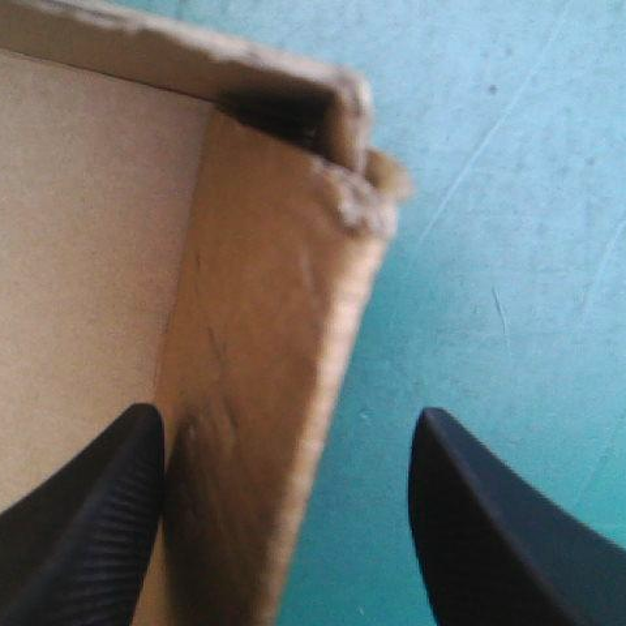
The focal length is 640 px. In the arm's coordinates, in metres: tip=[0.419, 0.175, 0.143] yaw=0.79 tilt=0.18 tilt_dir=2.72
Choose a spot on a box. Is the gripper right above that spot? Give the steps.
Box: pixel (127, 208)
Where the gripper would land: (287, 452)
Offset right in the image ~ -0.044 m
Offset up in the image ~ 0.041 m
Image right, in the arm's axes = (cos(yaw), sin(yaw)) = (cos(0.79), sin(0.79)) = (0.704, 0.710)
Image up, in the arm's axes = (-sin(yaw), cos(yaw)) = (-0.710, 0.704)
Move = offset right * image right + offset up * image up = -0.044 * (0.704, 0.710) + 0.041 * (-0.710, 0.704) = (-0.060, -0.002) m
New position = tip + move = (0.419, 0.175) + (-0.060, -0.002) = (0.359, 0.173) m
Length of the move = sqrt((-0.060)**2 + (-0.002)**2) = 0.060 m
Lined up (within 0.02 m)? 0.060 >= 0.02, so no
